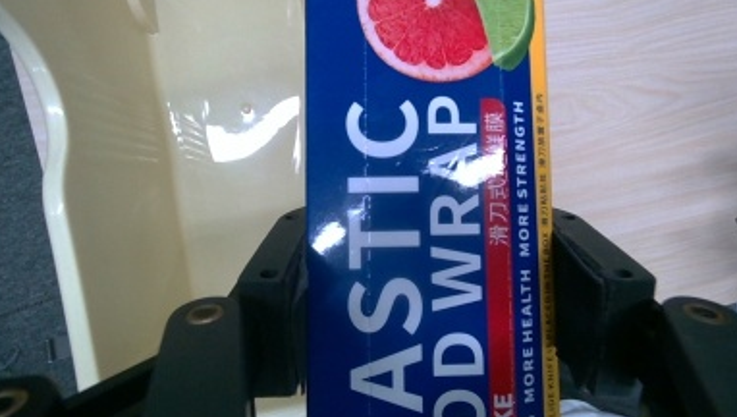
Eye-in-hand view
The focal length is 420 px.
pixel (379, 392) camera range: 0.082 m
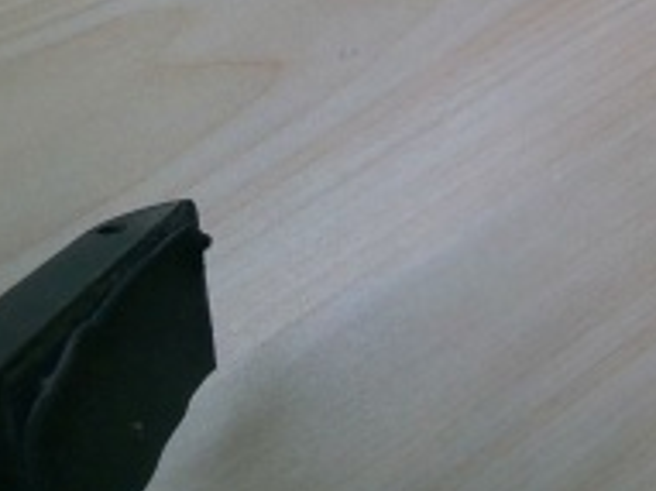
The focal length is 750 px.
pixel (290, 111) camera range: 0.151 m
